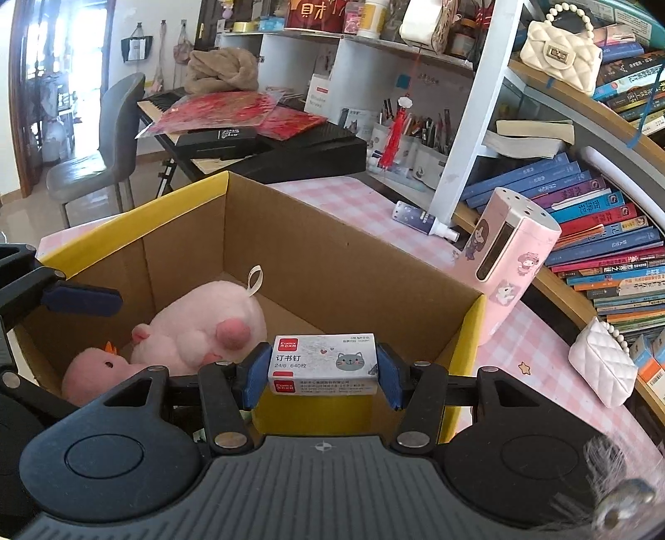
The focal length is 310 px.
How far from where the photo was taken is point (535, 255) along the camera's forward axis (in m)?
0.231

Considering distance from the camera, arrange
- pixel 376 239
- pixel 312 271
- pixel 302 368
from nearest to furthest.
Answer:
pixel 302 368, pixel 376 239, pixel 312 271

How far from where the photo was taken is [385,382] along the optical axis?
0.375 ft

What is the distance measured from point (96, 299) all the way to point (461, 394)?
7.30 inches

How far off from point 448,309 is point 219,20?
85.37 inches

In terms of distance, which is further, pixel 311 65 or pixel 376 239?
pixel 311 65

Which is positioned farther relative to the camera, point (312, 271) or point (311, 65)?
point (311, 65)

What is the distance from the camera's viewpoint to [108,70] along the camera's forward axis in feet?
4.732

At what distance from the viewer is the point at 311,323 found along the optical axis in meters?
0.286

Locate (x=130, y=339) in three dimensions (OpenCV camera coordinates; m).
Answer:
(-0.165, 0.054, 0.227)

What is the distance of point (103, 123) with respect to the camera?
3.521ft

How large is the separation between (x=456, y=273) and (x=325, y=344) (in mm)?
210

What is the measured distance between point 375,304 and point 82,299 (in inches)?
7.94

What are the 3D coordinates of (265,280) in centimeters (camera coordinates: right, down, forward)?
(-5.3, 0.4, 29.3)

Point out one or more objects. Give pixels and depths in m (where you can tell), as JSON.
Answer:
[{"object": "white quilted purse", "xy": [603, 366]}, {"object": "small white staple box", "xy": [324, 359], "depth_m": 0.134}, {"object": "pink sanitizer case", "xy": [507, 262], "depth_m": 0.241}, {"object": "spray bottle", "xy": [424, 218], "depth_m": 0.471}]

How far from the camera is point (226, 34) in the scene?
93.4 cm

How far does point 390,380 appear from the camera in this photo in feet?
0.349

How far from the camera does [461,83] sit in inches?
24.06
